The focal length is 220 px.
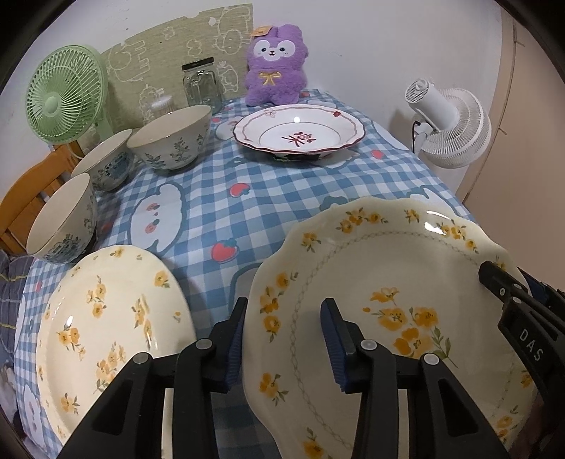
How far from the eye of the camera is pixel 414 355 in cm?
10.8

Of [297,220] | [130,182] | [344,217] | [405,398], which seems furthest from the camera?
[130,182]

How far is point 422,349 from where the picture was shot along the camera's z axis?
0.110 meters

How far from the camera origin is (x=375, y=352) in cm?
7.2

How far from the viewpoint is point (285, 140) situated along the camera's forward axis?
0.281m

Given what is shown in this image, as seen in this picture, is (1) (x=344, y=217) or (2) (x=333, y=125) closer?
(1) (x=344, y=217)

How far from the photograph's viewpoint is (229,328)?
0.300 feet

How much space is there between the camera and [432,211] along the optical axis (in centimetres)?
15.0

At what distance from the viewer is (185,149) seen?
22.4cm

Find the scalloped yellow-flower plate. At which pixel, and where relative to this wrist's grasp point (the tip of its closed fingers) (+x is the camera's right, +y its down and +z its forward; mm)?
(405, 303), offset (85, 5, 1)

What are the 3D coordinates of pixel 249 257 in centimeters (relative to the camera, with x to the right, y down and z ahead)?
(-2.9, 0.8, 17.4)

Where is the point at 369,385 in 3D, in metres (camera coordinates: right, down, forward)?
(0.029, 0.047, 0.058)

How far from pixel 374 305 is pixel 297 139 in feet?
0.806

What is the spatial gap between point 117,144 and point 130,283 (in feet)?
0.957

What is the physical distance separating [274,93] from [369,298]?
436 mm

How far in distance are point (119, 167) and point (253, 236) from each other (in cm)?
24.6

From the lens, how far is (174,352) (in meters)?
0.100

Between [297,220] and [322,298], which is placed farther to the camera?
[297,220]
